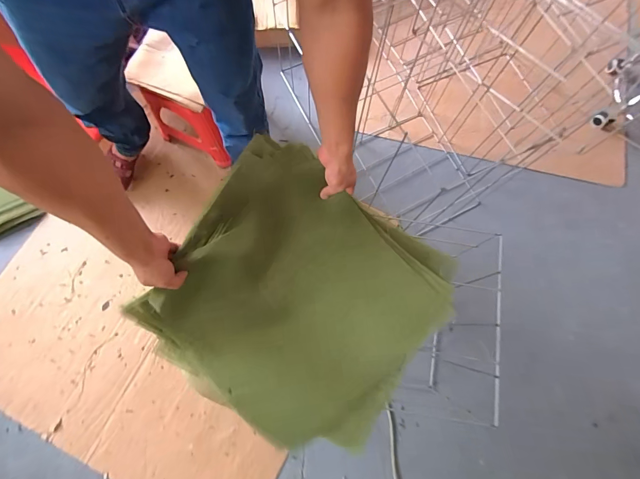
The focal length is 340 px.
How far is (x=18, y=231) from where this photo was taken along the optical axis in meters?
1.162

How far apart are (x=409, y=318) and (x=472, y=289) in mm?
444

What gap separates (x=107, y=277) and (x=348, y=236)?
87.9cm

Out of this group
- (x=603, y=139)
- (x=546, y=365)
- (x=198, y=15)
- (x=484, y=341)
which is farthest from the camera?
(x=603, y=139)

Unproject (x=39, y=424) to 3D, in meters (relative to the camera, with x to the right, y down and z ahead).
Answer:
(-0.828, 0.548, 1.008)

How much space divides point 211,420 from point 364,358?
62.4cm

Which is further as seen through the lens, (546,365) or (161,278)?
(546,365)

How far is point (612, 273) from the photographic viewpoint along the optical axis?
1104 millimetres

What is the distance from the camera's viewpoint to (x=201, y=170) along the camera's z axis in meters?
1.222

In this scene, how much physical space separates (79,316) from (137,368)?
0.257 m

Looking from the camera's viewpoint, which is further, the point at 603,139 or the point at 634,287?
the point at 603,139

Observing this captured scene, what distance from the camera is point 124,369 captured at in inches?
41.63

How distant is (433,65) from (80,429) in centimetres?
163.9

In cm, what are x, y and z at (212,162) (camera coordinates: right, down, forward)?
(-38.7, -27.9, 123.0)

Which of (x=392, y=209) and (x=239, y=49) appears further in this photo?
(x=392, y=209)

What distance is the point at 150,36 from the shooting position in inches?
39.63

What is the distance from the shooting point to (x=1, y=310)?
1.090m

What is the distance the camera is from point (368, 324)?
66.5cm

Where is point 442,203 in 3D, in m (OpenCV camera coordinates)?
(0.430, -0.128, 1.201)

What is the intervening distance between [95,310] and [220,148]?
0.660 m

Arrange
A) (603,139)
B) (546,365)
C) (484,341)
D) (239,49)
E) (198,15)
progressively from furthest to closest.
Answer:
(603,139) → (546,365) → (484,341) → (239,49) → (198,15)

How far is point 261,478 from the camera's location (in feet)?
3.199

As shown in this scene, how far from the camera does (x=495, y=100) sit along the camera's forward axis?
966 mm
